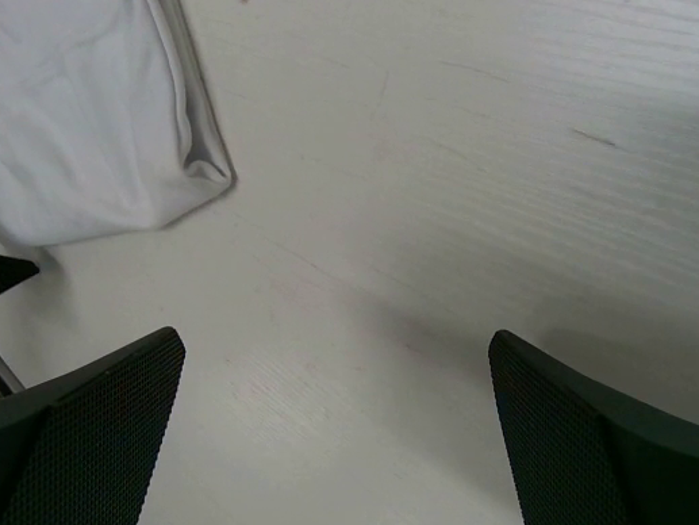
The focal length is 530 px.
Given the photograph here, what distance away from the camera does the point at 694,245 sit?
126 mm

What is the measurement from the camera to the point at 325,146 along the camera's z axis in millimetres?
198

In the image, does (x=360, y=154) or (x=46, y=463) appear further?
(x=360, y=154)

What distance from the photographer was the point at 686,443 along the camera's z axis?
71 mm

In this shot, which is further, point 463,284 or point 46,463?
point 463,284

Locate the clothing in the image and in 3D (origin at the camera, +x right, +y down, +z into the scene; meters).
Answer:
(87, 126), at (-0.155, -0.080, 0.316)

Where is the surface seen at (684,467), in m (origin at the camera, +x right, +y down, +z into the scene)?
(0.040, 0.024, 0.061)

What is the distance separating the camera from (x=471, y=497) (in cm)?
19.7

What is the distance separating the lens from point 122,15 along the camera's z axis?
0.847 feet

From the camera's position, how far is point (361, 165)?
0.619ft

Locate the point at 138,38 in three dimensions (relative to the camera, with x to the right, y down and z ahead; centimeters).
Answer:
(-9.6, -10.2, 24.4)

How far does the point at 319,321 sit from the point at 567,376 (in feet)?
0.446

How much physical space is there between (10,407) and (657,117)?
14.7cm

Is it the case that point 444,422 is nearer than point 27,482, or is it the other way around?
point 27,482

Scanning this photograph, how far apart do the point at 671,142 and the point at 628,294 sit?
40 mm

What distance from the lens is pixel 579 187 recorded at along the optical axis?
140 millimetres

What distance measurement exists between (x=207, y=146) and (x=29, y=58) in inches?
7.65

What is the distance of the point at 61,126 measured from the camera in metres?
0.331
